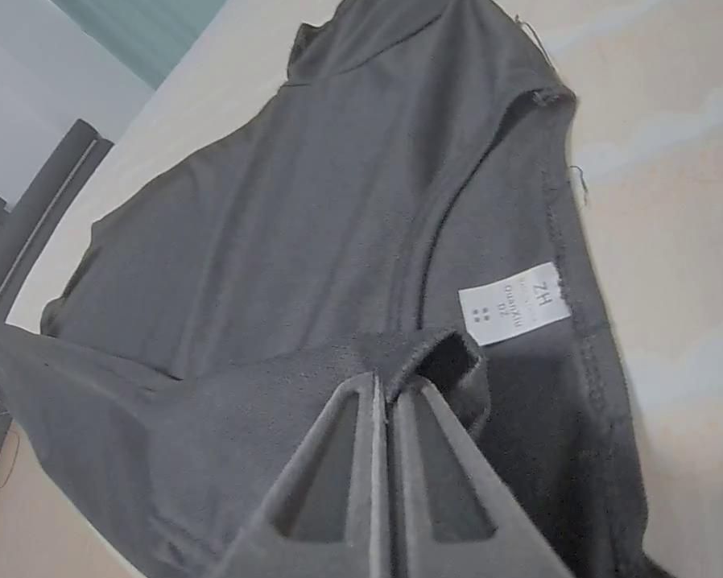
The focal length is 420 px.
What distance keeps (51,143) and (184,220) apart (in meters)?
2.319

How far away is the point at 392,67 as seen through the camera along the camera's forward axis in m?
0.226

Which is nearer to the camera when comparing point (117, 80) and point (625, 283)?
point (625, 283)

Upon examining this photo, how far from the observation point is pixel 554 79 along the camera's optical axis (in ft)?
0.476

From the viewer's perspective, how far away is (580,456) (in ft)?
0.314

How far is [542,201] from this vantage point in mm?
134

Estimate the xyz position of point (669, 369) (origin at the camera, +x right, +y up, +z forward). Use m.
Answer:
(0.077, -0.025, 0.094)

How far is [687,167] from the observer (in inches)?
4.11

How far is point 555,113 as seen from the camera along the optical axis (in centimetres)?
14.1

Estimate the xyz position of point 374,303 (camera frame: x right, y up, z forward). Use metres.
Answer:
(0.005, -0.006, 0.157)

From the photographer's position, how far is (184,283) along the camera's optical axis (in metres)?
0.276

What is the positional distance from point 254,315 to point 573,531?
160mm

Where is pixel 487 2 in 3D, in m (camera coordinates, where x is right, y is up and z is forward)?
(0.071, 0.154, 0.187)

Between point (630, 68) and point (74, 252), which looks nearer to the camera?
point (630, 68)

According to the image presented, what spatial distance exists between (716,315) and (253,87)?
44.2 cm

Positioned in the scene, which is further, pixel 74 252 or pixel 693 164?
pixel 74 252

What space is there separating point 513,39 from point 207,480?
0.231 meters

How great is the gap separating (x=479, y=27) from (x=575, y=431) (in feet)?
0.633

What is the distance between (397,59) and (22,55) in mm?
2596

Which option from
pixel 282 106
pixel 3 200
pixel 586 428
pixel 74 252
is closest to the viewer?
pixel 586 428

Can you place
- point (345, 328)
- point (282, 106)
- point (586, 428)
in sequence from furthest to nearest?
point (282, 106) → point (345, 328) → point (586, 428)

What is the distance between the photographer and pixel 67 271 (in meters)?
0.581

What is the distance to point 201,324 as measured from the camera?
230mm
